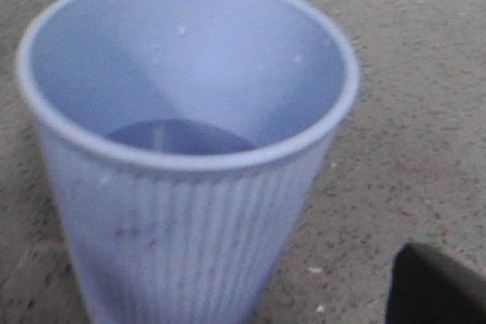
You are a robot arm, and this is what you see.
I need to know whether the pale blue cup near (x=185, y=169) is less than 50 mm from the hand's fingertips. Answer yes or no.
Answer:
Yes.
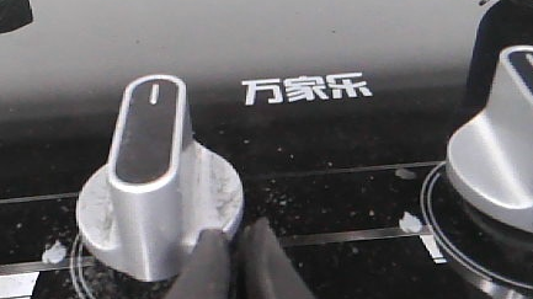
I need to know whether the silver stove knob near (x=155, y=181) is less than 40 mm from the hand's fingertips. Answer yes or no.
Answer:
Yes.
